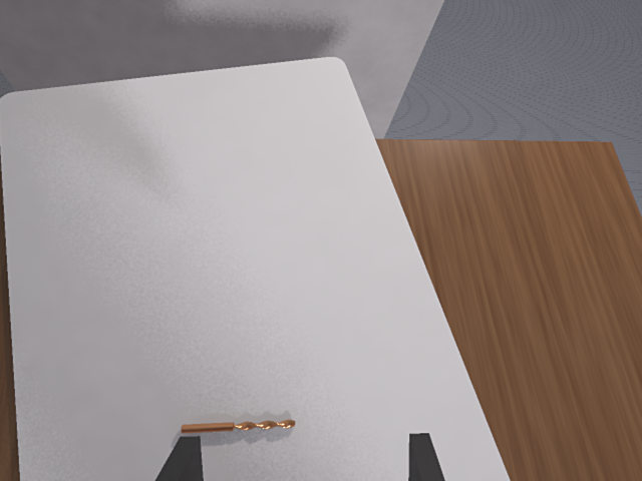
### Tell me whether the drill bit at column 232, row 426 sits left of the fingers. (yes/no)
yes

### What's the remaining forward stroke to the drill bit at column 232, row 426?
7.6 cm

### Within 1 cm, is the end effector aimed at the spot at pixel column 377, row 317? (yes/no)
no

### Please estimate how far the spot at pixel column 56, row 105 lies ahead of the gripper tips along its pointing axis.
15.7 cm

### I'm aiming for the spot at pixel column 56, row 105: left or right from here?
left

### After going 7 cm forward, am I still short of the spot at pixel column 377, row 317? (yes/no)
yes

